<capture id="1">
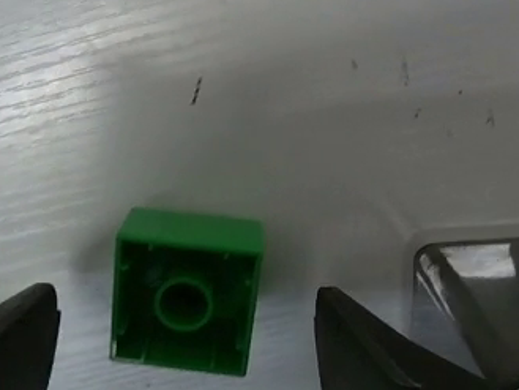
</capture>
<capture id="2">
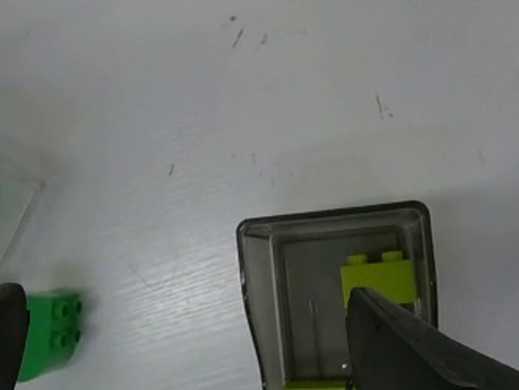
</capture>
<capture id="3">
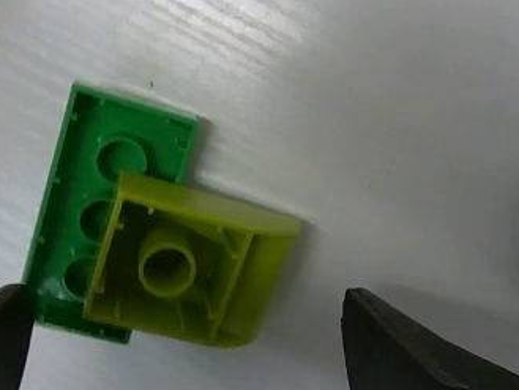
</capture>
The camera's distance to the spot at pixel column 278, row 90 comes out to 16 centimetres.
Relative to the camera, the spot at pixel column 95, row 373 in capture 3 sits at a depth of 18 centimetres.
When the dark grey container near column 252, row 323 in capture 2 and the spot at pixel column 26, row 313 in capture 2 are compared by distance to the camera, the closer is the spot at pixel column 26, row 313 in capture 2.
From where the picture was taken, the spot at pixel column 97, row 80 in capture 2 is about 36 centimetres away.
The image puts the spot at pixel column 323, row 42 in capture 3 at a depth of 16 centimetres.
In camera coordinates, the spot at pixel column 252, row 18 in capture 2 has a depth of 34 centimetres.
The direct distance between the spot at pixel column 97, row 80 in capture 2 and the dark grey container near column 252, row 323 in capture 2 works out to 18 centimetres.
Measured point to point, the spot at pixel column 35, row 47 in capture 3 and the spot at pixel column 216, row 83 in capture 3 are 5 centimetres apart.
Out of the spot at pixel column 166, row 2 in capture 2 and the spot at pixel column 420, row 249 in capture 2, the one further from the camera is the spot at pixel column 166, row 2 in capture 2.
